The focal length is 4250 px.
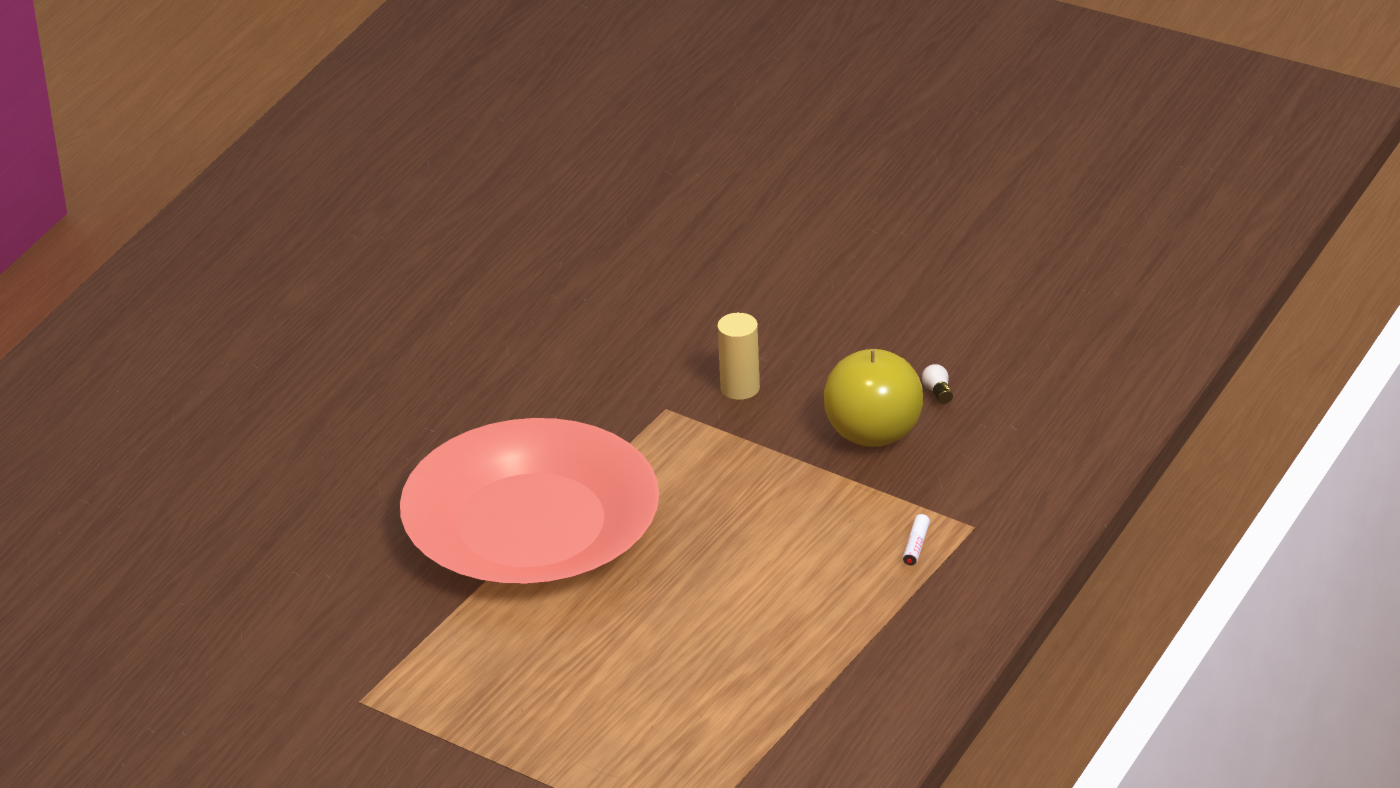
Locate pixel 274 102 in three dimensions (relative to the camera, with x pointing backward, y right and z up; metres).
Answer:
(-4.962, -0.497, 0.340)

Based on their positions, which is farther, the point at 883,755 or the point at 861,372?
the point at 861,372

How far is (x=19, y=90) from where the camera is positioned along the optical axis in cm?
464.3

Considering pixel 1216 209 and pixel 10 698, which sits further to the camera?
pixel 1216 209

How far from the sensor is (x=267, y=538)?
296.6cm

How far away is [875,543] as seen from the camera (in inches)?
115.53

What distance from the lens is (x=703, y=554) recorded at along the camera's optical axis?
293.2 centimetres

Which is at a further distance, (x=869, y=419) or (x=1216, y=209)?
(x=1216, y=209)

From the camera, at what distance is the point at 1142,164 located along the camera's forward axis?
3.279 meters

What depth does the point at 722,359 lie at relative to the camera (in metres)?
3.053

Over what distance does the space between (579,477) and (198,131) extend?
6.631ft

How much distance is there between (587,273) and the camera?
319.6 centimetres

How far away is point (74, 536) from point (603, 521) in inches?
14.62

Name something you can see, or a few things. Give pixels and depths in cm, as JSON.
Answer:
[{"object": "battery", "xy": [916, 540], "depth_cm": 291.9}, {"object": "cylinder", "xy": [738, 355], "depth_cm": 304.3}]

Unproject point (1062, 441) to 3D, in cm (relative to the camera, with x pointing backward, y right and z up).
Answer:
(-301.6, 25.7, -3.4)

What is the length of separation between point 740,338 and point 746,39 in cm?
47.4

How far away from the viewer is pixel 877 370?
9.791 feet

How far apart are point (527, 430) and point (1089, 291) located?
446mm
